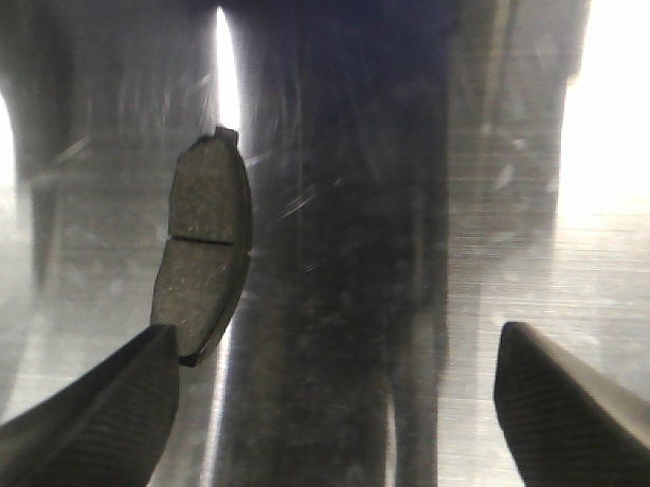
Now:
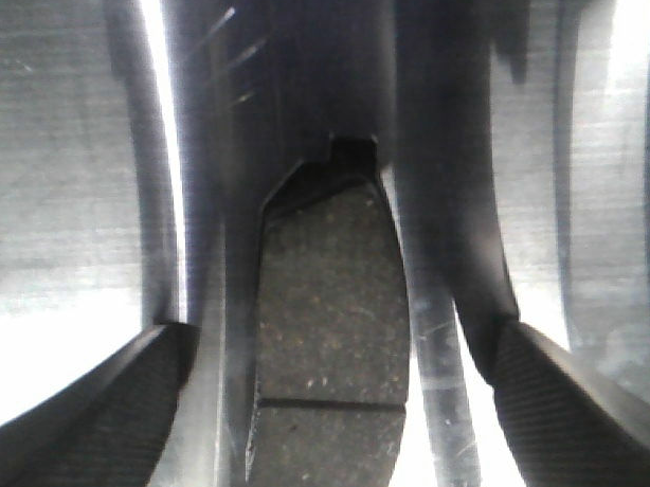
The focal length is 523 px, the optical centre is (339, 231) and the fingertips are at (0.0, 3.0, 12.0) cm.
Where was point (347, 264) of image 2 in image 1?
[211, 172]
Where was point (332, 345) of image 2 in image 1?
[202, 210]
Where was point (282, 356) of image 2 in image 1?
[179, 214]
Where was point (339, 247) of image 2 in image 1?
[208, 164]
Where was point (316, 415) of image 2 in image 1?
[191, 246]
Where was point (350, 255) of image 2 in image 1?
[213, 168]
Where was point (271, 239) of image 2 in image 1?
[181, 159]
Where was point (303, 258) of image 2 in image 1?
[193, 168]
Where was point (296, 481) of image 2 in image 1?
[178, 283]
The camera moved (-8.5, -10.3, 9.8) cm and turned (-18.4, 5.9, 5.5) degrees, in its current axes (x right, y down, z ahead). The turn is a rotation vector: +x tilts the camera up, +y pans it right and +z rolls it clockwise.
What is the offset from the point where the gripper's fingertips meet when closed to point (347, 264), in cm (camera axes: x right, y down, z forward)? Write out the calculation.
In image 1: (211, 172)
Lens distortion: small
Corrected for the turn = (211, 172) rotated by (18.4, -5.9, -5.5) degrees = (122, 1)
Parallax in y = 1 - 264 = -263 px
Pixels from centre = 1 - 231 = -230 px
Depth = (focal length * move down - pixels from centre * move ahead) / parallax = (523 * (-10.3) - (-230) * 9.8) / (-263) = (-5386.9 - (-2254)) / (-263) = -3132.9 / (-263) = 11.9 cm
Right of the camera = (x - centre x) * depth / focal length = (347 - 339) * 11.9 / 523 = 0.2 cm
Down from the camera = (y - centre y) * depth / focal length = (264 - 231) * 11.9 / 523 = 0.8 cm
Offset = (right, down, depth) - fingertips = (0.2, 0.8, 11.9) - (0.0, 3.0, 12.0) = (0.2, -2.2, -0.1) cm
If I closed now, would that point be between the fingertips? no
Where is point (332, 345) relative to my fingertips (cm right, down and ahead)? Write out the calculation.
In image 1: (202, 210)
Lens distortion: small
Corrected for the turn = (202, 210) rotated by (18.4, -5.9, -5.5) degrees = (121, 48)
Parallax in y = 48 - 345 = -297 px
Pixels from centre = 48 - 231 = -183 px
Depth = (focal length * move down - pixels from centre * move ahead) / parallax = (523 * (-10.3) - (-183) * 9.8) / (-297) = (-5386.9 - (-1793.4)) / (-297) = -3593.5 / (-297) = 12.1 cm
Right of the camera = (x - centre x) * depth / focal length = (332 - 339) * 12.1 / 523 = -0.2 cm
Down from the camera = (y - centre y) * depth / focal length = (345 - 231) * 12.1 / 523 = 2.6 cm
Offset = (right, down, depth) - fingertips = (-0.2, 2.6, 12.1) - (0.0, 3.0, 12.0) = (-0.2, -0.4, 0.1) cm
If I closed now, would that point be between the fingertips? yes
